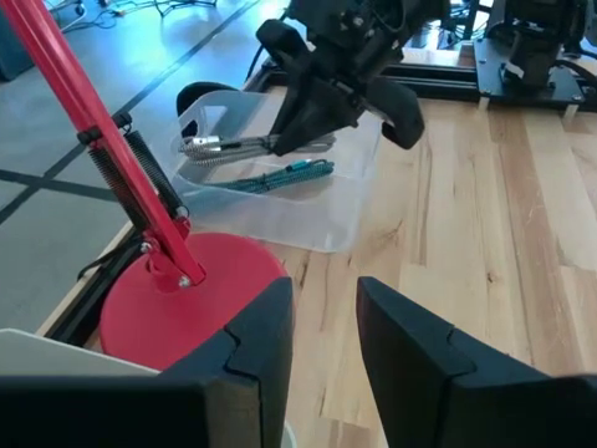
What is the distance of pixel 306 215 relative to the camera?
405 mm

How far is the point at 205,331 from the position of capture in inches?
11.42

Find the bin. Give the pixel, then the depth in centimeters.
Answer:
(277, 220), 39.7 centimeters

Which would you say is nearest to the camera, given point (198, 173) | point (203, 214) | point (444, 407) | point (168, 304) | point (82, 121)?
point (444, 407)

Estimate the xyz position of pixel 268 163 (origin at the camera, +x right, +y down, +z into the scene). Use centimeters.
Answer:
(-3.7, -7.1, 47.9)

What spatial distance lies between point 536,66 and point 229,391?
61.7 centimetres

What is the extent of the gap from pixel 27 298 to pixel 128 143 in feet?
4.998

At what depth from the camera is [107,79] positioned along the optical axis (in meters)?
2.854

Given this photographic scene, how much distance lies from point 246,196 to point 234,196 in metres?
0.012

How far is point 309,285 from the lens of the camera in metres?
0.346

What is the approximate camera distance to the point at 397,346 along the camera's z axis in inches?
3.01

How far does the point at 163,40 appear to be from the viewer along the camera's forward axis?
3342 millimetres

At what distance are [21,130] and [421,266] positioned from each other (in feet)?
9.039

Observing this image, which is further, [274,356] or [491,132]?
[491,132]

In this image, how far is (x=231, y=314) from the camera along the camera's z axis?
0.982 feet

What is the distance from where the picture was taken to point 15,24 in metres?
0.205

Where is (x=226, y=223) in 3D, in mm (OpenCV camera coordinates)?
(-72, -1, 403)

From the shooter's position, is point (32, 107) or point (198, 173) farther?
point (32, 107)
